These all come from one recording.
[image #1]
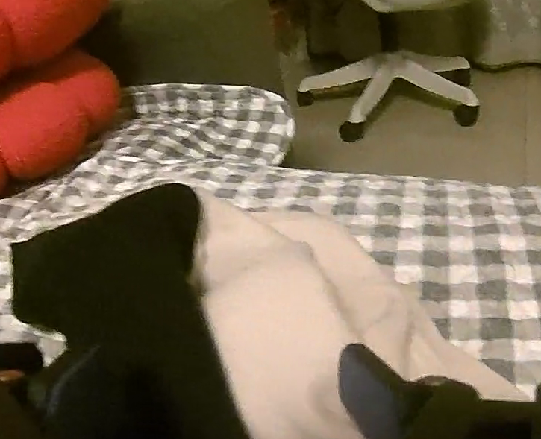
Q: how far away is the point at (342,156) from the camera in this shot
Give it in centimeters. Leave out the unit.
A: 130.8
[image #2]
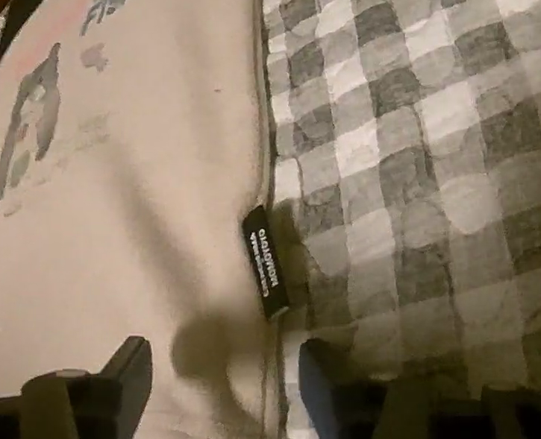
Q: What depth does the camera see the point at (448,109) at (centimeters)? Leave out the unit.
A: 16.7
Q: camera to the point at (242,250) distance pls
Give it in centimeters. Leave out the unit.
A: 19.9
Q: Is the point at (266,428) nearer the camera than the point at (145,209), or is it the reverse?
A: point at (266,428)
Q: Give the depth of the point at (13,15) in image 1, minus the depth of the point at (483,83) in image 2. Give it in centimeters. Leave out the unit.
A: 31.8
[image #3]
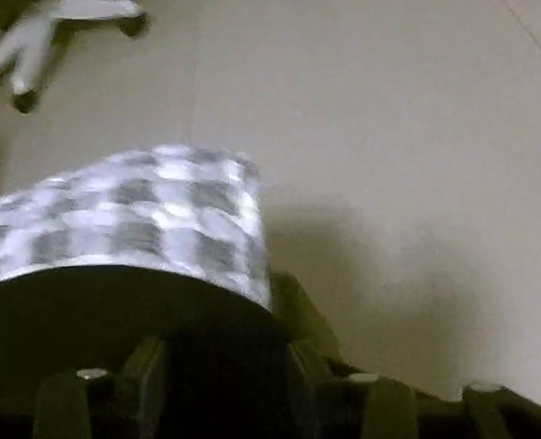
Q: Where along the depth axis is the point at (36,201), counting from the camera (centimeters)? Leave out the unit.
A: 23.7
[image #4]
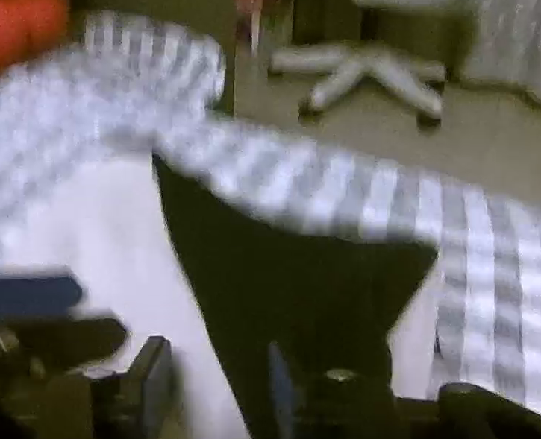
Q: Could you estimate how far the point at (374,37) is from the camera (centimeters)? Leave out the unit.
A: 147.9
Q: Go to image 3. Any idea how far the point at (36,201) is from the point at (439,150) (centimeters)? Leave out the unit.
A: 55.8
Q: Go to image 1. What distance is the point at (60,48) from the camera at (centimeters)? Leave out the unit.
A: 54.8
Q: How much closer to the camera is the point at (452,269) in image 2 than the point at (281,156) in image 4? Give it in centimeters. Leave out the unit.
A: 25.5
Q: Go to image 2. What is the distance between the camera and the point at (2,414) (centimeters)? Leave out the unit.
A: 7.9
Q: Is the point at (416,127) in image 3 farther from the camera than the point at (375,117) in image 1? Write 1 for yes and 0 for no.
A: 0
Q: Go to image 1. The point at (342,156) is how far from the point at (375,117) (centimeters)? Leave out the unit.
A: 23.2
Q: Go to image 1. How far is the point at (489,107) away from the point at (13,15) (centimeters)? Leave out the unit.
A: 128.5
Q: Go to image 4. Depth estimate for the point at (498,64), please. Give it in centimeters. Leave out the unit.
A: 158.5
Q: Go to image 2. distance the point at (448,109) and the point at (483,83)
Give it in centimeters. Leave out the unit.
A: 1.4
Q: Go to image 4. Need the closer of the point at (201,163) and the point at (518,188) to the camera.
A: point at (201,163)
